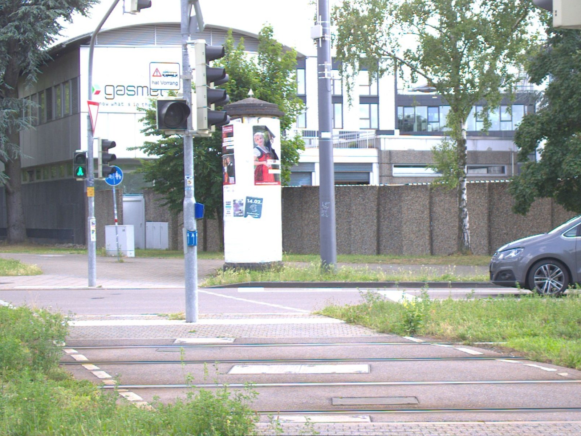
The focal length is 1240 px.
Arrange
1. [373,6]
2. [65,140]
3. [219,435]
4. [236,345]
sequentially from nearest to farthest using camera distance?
1. [219,435]
2. [236,345]
3. [373,6]
4. [65,140]

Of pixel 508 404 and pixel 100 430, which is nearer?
pixel 100 430

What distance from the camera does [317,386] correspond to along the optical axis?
10528 millimetres

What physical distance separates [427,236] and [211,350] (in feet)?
89.1

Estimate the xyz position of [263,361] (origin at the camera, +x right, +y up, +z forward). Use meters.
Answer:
(-0.26, -1.41, 12.27)

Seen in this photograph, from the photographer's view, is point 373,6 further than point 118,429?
Yes

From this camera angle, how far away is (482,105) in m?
34.9

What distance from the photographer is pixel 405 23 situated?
122ft

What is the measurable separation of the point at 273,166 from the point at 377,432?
73.6 feet

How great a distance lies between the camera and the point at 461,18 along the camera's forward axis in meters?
35.1

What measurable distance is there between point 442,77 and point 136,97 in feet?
70.3

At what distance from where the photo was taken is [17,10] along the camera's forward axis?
177 ft

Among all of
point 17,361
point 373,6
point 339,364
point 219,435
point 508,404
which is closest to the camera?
point 219,435

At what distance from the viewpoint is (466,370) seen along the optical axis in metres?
11.3

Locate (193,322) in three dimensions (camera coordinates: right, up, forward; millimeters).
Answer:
(-1258, -1335, 16118)

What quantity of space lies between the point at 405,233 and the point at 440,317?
25.5m

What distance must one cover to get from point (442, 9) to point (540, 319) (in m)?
21.0

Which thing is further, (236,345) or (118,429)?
(236,345)

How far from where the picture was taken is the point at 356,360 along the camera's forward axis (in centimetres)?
1236

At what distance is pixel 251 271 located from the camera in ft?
85.1

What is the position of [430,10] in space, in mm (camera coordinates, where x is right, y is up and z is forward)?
(3968, 5836, 35255)

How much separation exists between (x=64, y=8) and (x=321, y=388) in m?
43.2

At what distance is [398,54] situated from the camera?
35.1 metres
